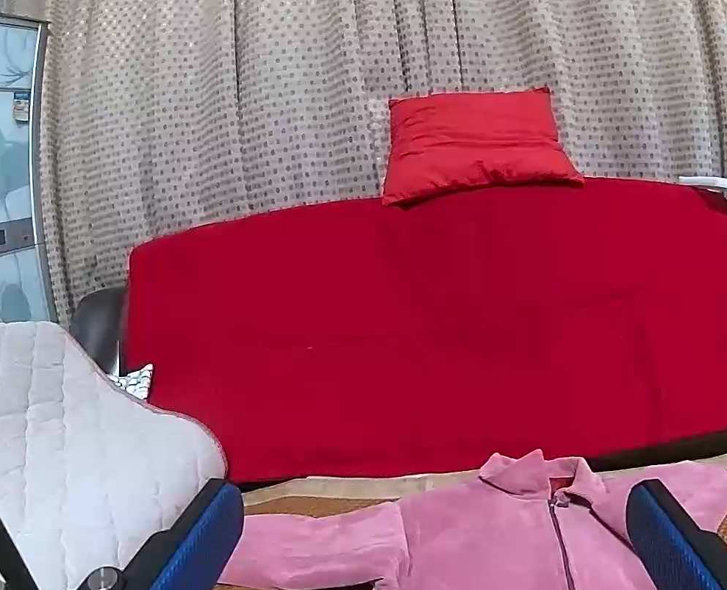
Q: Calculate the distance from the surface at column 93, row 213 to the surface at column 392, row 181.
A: It's about 95 cm.
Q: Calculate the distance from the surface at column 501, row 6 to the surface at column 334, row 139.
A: It's about 62 cm.
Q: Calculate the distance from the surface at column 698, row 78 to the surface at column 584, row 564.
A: It's about 120 cm.
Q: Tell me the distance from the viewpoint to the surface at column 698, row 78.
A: Looks like 87 cm.
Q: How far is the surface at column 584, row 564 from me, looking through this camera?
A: Its depth is about 40 cm.
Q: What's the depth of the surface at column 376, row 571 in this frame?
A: 42 cm or so.
